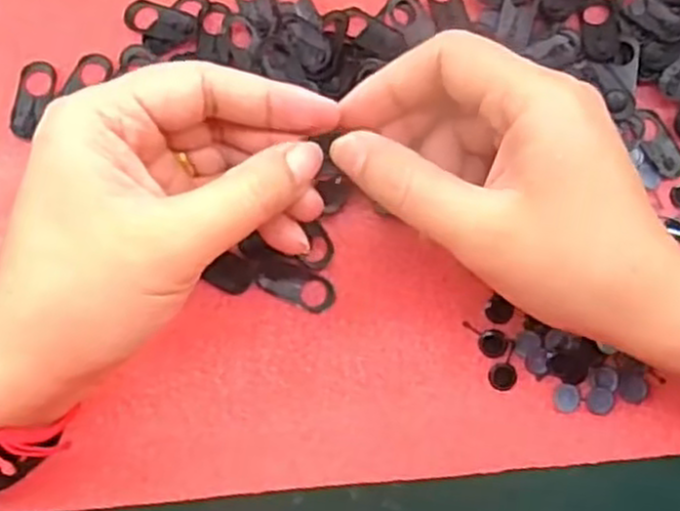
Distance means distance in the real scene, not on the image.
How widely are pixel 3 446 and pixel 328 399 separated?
0.113 metres

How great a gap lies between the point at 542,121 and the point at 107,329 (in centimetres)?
13.8

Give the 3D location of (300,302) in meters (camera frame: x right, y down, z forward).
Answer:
(-0.015, 0.018, 0.309)

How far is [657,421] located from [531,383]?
0.051 meters

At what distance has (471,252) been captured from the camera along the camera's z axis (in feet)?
0.762

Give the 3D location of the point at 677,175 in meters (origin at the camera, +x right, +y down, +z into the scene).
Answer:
(0.138, -0.033, 0.307)

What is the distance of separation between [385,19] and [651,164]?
0.124m

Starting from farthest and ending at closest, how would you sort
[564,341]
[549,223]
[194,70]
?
[564,341]
[194,70]
[549,223]

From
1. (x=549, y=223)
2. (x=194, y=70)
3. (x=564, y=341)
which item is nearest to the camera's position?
(x=549, y=223)

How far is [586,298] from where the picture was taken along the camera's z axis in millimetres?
227

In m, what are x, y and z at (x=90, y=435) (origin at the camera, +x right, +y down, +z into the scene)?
(-0.092, 0.067, 0.308)

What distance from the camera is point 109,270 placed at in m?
0.224

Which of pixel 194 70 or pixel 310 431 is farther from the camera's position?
pixel 310 431

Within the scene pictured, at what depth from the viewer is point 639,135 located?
0.306m

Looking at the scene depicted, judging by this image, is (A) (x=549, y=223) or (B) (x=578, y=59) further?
(B) (x=578, y=59)

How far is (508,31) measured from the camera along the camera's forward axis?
1.025 ft

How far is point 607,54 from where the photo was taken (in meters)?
0.306

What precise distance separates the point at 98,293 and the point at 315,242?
0.102 metres

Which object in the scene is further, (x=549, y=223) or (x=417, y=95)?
(x=417, y=95)

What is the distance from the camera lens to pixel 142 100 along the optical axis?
244mm

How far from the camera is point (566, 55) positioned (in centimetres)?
31.2

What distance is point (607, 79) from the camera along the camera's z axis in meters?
0.308

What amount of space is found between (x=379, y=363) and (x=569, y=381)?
7.4cm
